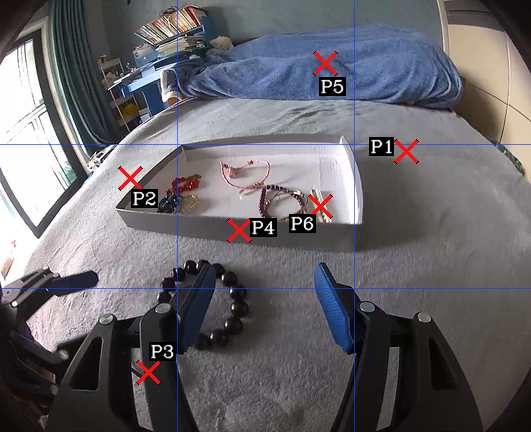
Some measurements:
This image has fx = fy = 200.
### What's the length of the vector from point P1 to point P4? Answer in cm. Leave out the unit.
33.4

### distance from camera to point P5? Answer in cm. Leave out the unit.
61.3

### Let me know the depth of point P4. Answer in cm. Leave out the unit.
18.3

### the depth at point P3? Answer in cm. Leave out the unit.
4.1

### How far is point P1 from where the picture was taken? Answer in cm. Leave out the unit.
29.3

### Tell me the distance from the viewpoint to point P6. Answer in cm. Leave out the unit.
21.9

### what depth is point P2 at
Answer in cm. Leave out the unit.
38.2

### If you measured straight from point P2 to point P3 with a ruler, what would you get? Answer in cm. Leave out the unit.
45.1

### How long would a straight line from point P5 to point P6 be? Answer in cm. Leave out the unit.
74.3

